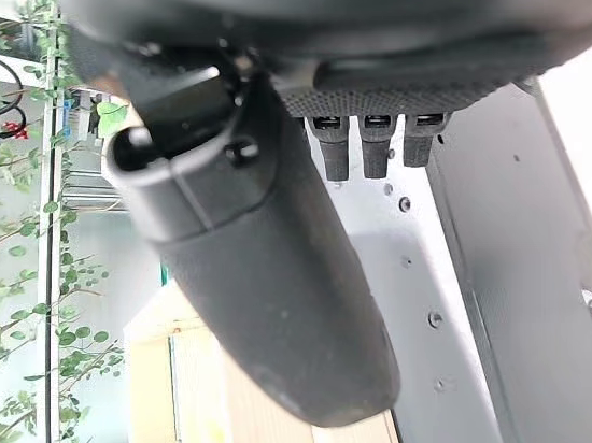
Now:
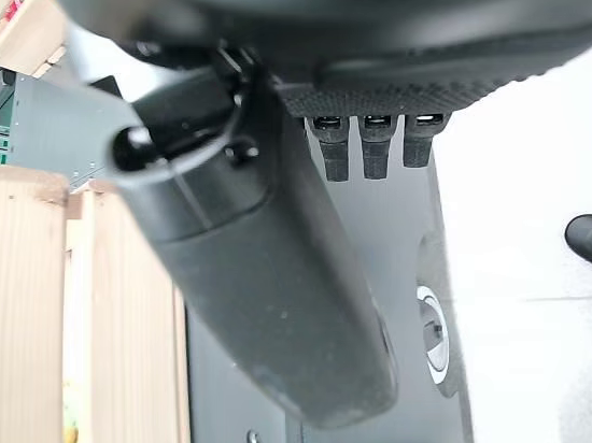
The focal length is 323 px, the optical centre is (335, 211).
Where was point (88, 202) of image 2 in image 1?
hidden
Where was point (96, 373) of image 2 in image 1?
hidden
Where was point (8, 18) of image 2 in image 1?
hidden
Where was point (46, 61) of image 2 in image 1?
hidden
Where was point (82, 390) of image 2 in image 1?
hidden
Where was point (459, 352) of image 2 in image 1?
out of view
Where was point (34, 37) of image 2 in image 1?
hidden
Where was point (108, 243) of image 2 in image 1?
hidden
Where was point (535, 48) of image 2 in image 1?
on the gripper
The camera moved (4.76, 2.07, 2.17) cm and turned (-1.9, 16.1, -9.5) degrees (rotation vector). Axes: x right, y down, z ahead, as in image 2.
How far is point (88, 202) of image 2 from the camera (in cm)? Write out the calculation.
Match in image 1: hidden, so can't triangulate
Depth ≈ 24.6 cm
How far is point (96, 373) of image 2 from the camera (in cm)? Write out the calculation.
Match in image 1: hidden, so can't triangulate
Depth ≈ 22.1 cm
